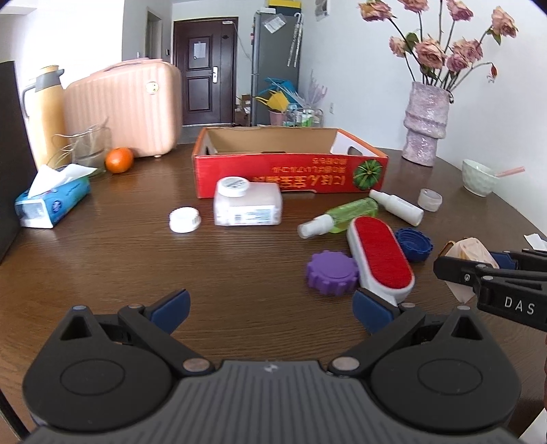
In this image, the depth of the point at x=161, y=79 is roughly 455 millimeters.
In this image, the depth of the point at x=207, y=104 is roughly 4280 millimeters.
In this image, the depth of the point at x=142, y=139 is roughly 523 millimeters.
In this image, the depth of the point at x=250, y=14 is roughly 3363 millimeters.
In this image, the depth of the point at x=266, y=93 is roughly 2642 millimeters.
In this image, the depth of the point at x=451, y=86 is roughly 503 millimeters.
